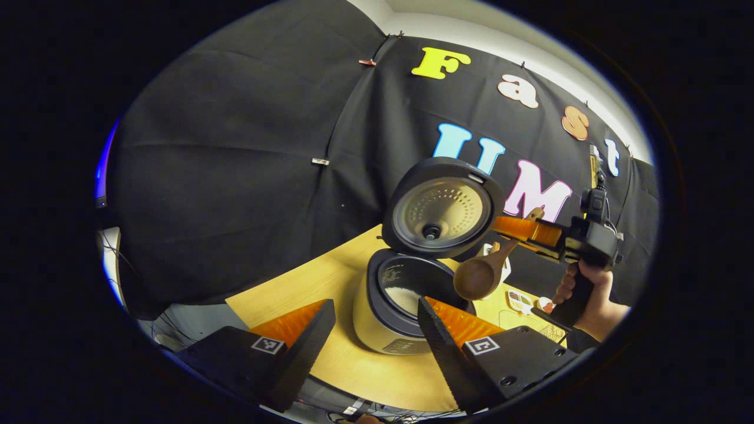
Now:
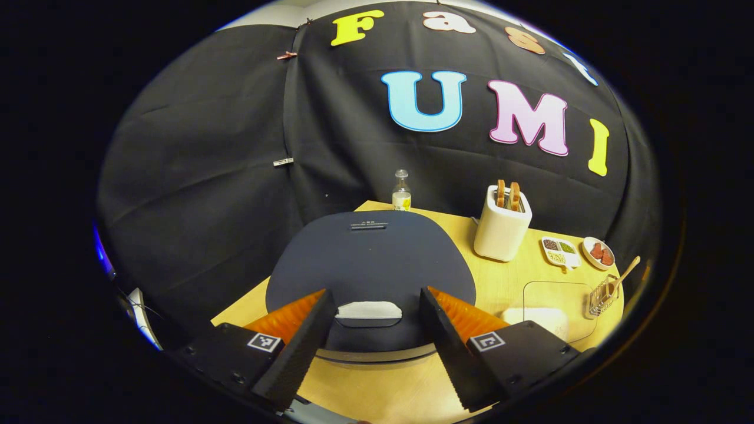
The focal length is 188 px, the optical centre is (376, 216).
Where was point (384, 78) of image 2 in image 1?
[441, 126]
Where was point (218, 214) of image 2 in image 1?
[244, 187]
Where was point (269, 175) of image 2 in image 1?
[304, 169]
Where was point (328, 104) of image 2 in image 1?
[384, 128]
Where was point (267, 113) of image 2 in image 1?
[327, 111]
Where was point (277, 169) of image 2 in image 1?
[313, 166]
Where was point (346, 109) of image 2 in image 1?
[397, 140]
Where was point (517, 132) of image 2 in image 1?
[520, 207]
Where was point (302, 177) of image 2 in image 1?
[329, 181]
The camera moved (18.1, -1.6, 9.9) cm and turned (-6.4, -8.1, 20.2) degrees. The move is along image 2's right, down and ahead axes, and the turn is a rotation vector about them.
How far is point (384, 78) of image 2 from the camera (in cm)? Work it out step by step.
Same point in image 1: (441, 126)
Lens distortion: too large to triangulate
Depth by eye ≈ 57.2 cm
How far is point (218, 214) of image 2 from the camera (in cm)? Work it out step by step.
Same point in image 1: (244, 187)
Lens distortion: too large to triangulate
Depth by eye ≈ 55.5 cm
